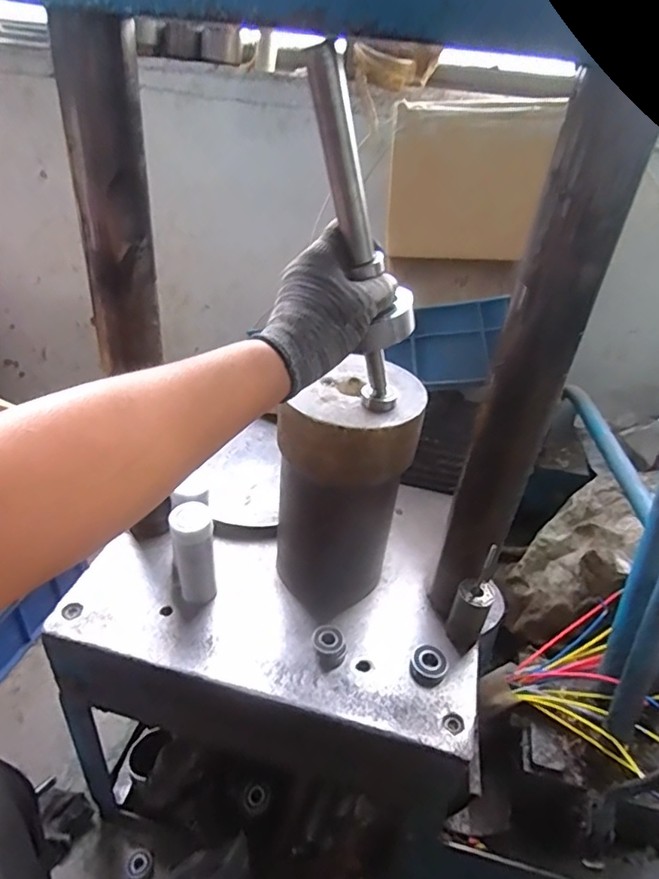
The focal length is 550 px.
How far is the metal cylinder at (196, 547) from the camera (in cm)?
60.8
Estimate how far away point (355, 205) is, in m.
0.43
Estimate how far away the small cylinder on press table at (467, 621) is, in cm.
61.2
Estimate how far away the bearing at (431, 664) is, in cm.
59.0
